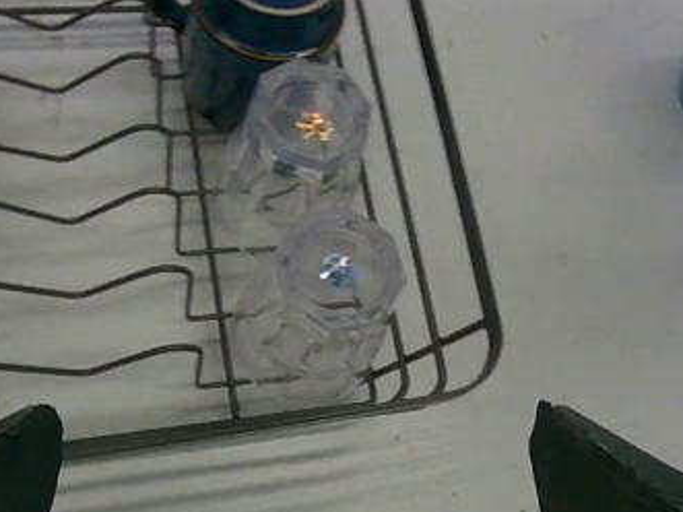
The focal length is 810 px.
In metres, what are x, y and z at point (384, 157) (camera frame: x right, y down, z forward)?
(0.022, -0.049, 0.416)

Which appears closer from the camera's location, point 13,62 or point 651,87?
point 13,62

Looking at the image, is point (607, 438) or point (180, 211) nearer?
point (607, 438)

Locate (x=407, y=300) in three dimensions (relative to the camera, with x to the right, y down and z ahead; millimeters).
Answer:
(31, 22, 386)

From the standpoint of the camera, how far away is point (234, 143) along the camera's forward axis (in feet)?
1.092

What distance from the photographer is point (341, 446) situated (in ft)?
1.154

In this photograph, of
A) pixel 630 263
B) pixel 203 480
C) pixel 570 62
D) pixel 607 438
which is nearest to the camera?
pixel 607 438

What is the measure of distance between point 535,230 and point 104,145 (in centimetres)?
21.8

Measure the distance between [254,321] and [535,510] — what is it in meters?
0.158

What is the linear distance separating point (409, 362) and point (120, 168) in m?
0.164

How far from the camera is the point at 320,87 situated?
313mm

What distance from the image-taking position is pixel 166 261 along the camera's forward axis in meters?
0.372

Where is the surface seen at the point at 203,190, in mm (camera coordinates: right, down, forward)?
(-65, -30, 382)

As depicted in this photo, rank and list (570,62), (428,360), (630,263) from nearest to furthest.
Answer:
(428,360)
(630,263)
(570,62)

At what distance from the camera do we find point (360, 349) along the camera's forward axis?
0.976ft

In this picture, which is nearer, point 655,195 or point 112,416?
point 112,416

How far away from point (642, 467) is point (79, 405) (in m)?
0.278

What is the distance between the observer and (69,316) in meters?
0.352

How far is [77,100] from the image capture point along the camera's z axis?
0.396 metres

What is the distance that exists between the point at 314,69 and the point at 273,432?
15.3cm

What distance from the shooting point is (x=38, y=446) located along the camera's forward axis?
0.461 ft

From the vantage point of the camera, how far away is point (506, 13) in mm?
474
